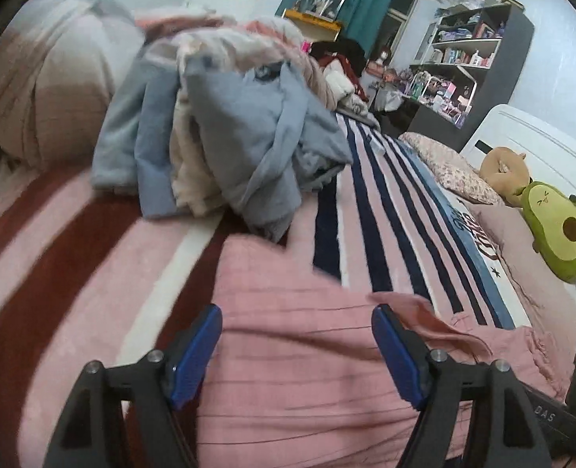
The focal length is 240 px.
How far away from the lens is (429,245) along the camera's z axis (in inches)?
15.28

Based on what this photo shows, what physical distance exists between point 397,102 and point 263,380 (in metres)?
1.84

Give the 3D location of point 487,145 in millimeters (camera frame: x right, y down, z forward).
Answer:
(1146, -532, 971)

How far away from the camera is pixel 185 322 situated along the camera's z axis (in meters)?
0.16

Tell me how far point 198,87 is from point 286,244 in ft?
0.59

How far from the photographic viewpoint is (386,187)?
21.27 inches

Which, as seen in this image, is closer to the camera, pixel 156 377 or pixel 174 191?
pixel 156 377

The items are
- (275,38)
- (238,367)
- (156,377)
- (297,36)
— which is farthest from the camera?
(297,36)

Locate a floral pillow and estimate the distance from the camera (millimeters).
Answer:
(453, 166), 803 millimeters

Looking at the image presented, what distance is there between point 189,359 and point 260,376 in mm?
61

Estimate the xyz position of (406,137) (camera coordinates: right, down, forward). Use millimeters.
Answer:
(668, -555, 1178)

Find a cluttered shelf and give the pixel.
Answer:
[468, 55]

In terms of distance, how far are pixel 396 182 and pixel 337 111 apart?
129.9cm

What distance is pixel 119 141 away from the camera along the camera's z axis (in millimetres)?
200

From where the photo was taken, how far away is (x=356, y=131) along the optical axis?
3.023ft

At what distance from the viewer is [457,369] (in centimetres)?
5.6

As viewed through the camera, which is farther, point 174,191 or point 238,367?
point 174,191

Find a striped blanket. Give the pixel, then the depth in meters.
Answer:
(378, 197), 0.469 meters

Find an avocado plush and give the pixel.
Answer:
(559, 233)

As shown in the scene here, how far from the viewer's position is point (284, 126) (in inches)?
8.65

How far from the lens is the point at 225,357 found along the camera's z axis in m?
0.12
